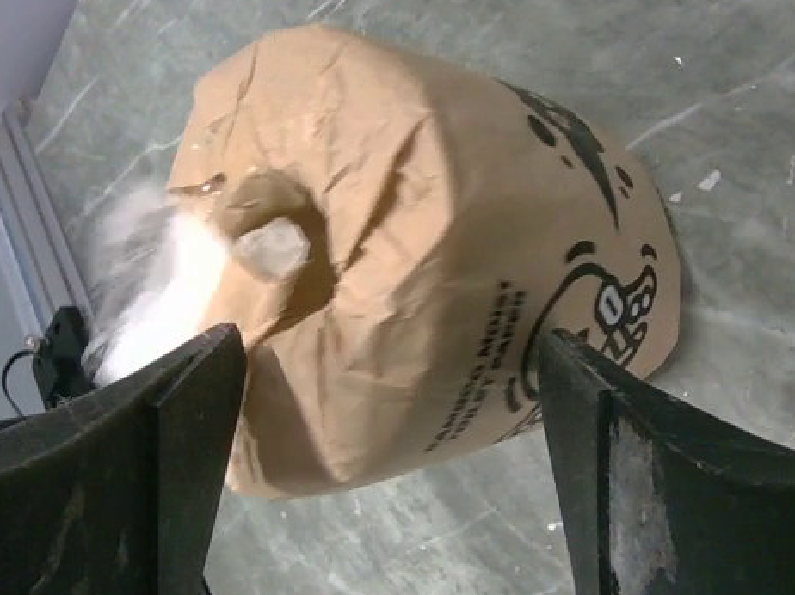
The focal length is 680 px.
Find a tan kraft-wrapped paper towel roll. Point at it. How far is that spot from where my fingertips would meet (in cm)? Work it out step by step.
Where the fingertips would meet: at (403, 334), depth ~ 14.9 cm
Tan kraft-wrapped paper towel roll: at (475, 220), depth ~ 12.0 cm
Ahead = object depth - fingertip depth = 12.0 - 14.9 = -2.9 cm
Right of the fingertips ~ 1.3 cm
Down from the fingertips ~ -2.3 cm
Total distance = sqrt(ahead**2 + right**2 + down**2) = sqrt((-2.9)**2 + 1.3**2 + (-2.3)**2) = 3.9 cm
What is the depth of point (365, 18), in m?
0.297
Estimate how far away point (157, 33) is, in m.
0.404
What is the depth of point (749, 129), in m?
0.198
